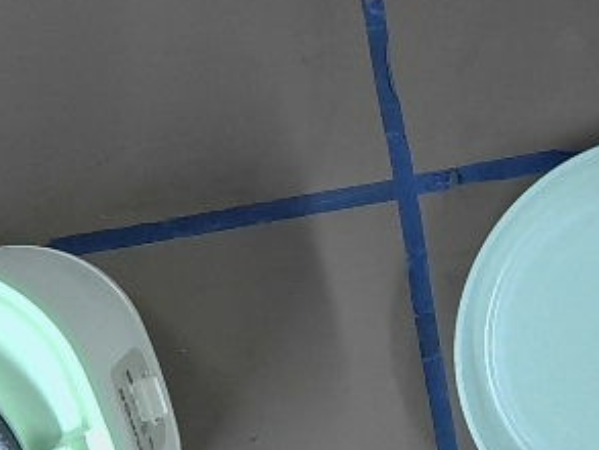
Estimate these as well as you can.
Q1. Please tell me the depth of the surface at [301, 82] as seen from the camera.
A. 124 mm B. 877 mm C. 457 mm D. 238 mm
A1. C

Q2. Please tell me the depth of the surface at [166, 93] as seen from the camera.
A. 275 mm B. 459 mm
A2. B

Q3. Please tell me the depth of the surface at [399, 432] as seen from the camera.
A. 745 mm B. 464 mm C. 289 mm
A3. B

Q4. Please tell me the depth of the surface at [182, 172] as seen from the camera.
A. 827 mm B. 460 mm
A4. B

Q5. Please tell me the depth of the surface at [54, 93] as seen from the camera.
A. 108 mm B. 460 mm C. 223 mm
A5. B

